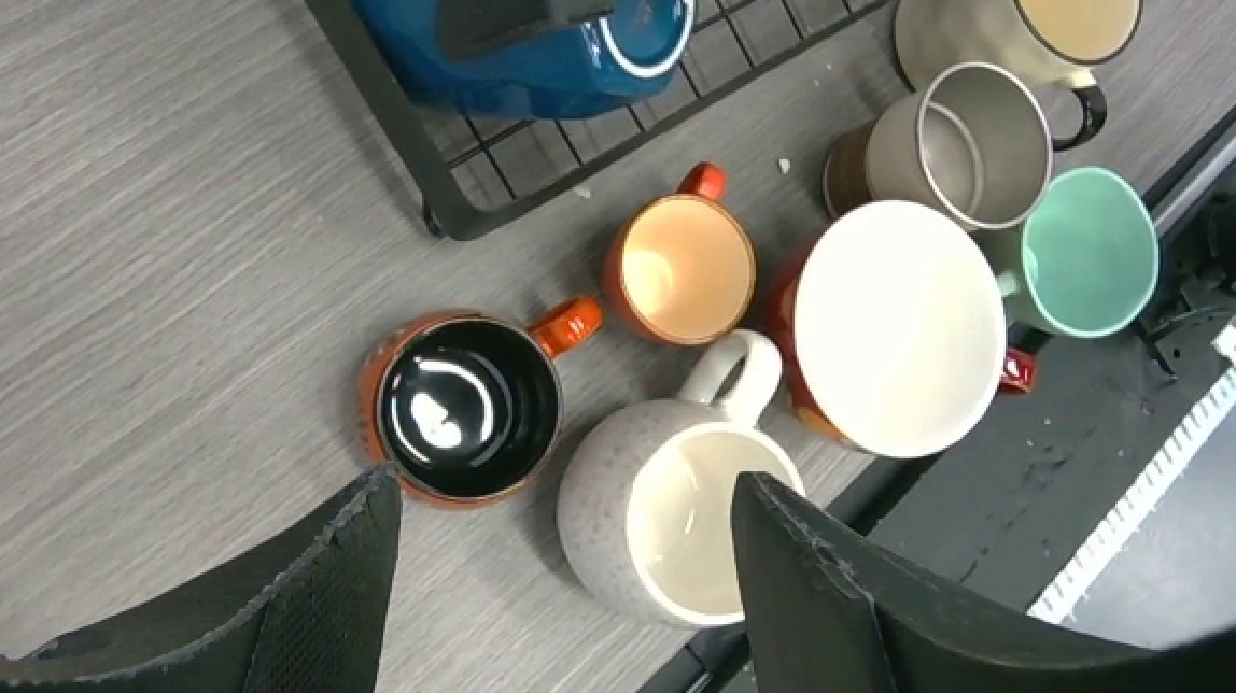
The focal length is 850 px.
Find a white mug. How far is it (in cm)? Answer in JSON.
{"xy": [636, 558], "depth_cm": 31.1}
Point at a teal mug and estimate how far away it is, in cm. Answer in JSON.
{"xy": [1075, 267], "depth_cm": 47.2}
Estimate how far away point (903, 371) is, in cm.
37.8
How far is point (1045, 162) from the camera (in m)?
0.392
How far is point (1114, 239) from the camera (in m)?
0.457
